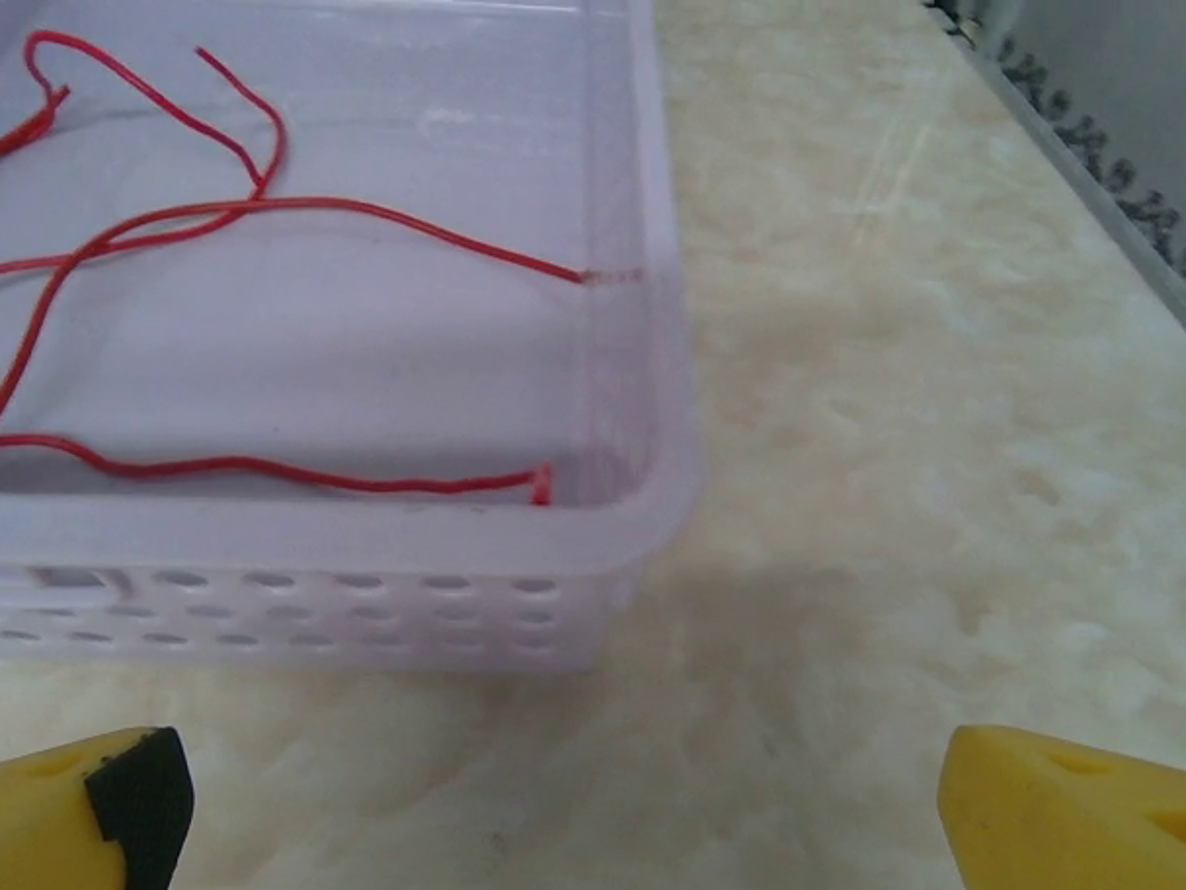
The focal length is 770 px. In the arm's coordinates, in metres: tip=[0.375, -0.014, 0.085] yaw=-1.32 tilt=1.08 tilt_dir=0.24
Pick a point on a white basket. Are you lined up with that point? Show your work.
White basket: pixel (355, 346)
Going straight down, the gripper lands at: (559, 872)
Error right in the picture ~ -0.058 m
Error up in the picture ~ 0.139 m
Picture right, in the arm's axes = (cos(yaw), sin(yaw)) = (cos(-1.32), sin(-1.32)) = (0.248, -0.969)
Picture up, in the arm's axes = (-sin(yaw), cos(yaw)) = (0.969, 0.248)
Move = error right * picture right + error up * picture up = -0.058 * (0.248, -0.969) + 0.139 * (0.969, 0.248) = (0.120, 0.091) m
New position = tip + move = (0.375, -0.014) + (0.120, 0.091) = (0.495, 0.077) m
Distance to move = sqrt(0.120**2 + 0.091**2) = 0.151 m
Lined up (within 0.02 m)? 0.151 >= 0.02, so no
